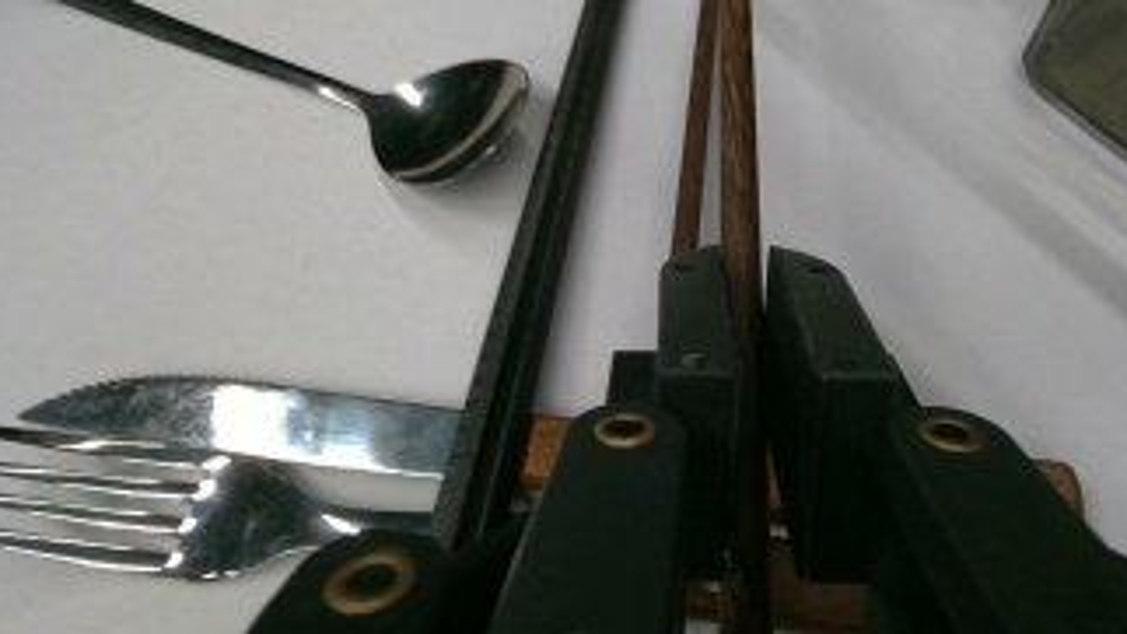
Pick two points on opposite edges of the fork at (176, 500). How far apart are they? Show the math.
Real size: about 2.3 cm
Opposite edges: (166, 577), (184, 448)
Apparent size = sqrt((184 - 166)^2 + (577 - 448)^2) = 130 px
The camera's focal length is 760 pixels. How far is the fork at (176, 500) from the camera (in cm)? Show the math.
Distance = focal length * real size / apparent size = 760 * 2.3 / 130 = 13.4 cm
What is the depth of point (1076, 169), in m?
0.168
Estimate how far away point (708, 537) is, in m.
0.073
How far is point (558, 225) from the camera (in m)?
0.163
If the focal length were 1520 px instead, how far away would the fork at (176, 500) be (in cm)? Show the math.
Distance = focal length * real size / apparent size = 1520 * 2.3 / 130 = 26.9 cm
